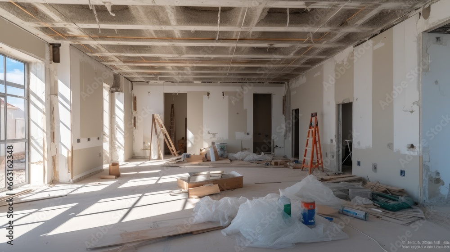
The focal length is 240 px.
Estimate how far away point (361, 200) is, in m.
4.027
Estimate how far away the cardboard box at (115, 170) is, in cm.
634.0
